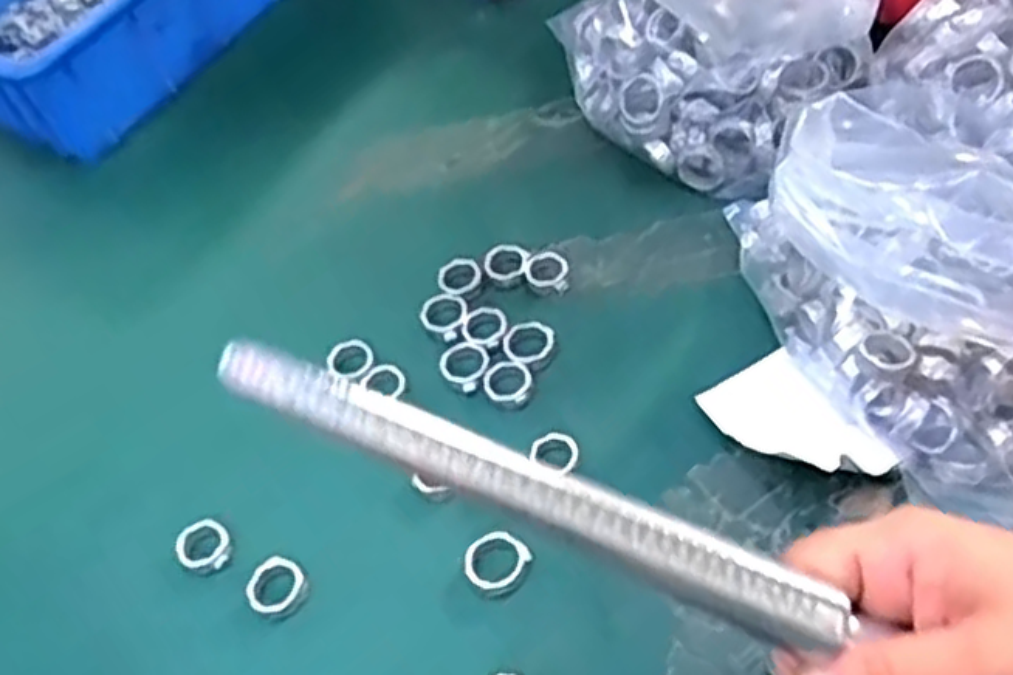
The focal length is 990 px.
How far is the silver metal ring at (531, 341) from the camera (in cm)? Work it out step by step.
Opposite edges: (501, 344), (555, 344)
Real size ~ 2.4 cm
Apparent size = 555 - 501 = 54 px
Distance from the camera = focal length * real size / apparent size = 990 * 2.4 / 54 = 44.0 cm
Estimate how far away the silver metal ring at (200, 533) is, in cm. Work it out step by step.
Opposite edges: (174, 547), (232, 547)
Real size ~ 2.3 cm
Apparent size = 232 - 174 = 58 px
Distance from the camera = focal length * real size / apparent size = 990 * 2.3 / 58 = 39.3 cm
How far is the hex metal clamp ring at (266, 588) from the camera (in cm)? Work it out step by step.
Opposite edges: (245, 586), (309, 586)
Real size ~ 2.5 cm
Apparent size = 309 - 245 = 64 px
Distance from the camera = focal length * real size / apparent size = 990 * 2.5 / 64 = 38.7 cm
